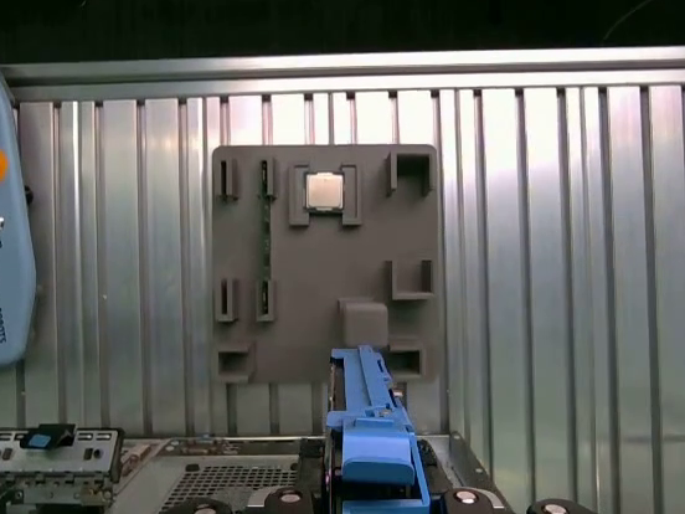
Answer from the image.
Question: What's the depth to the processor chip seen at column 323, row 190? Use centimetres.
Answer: 43.7 cm

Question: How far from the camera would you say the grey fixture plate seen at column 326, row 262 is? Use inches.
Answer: 17.6 in

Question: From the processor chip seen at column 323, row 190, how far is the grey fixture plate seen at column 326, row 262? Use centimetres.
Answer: 6.5 cm

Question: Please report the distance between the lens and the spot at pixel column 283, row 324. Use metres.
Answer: 0.448 m

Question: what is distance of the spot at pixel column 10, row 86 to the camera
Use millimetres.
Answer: 458 mm

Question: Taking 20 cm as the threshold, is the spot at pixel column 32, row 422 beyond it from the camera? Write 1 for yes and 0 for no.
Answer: 1

